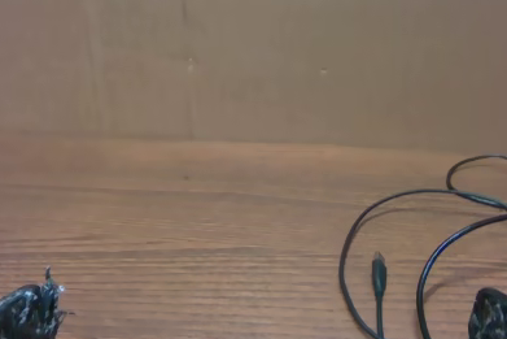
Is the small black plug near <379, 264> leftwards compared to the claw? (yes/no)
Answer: No
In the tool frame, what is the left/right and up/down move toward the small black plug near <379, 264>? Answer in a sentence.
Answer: Shift 99 millimeters to the right and 176 millimeters down.
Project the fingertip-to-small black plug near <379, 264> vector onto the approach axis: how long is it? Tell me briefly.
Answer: Looks like 232 millimeters.
